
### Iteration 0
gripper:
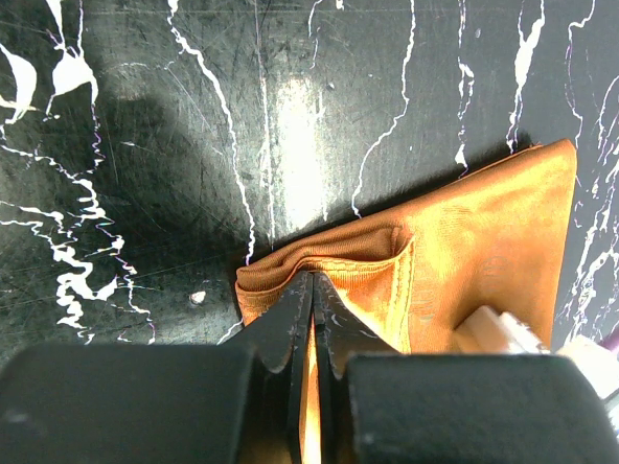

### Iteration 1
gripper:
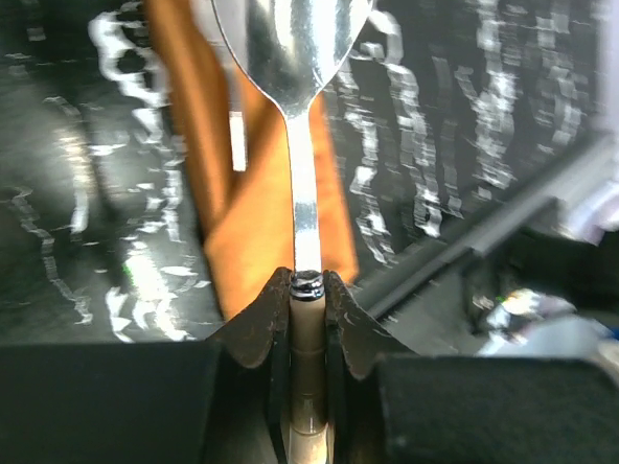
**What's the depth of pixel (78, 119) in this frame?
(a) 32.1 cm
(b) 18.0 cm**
(b)

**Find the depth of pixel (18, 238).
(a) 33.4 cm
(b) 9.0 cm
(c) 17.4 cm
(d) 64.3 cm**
(c)

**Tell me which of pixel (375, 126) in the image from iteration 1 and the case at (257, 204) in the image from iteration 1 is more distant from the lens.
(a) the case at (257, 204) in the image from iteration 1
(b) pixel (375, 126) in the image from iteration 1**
(b)

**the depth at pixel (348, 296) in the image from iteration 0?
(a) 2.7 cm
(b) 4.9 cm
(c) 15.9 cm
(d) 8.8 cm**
(c)

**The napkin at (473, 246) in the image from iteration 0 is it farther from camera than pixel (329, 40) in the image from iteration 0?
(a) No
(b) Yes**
(b)

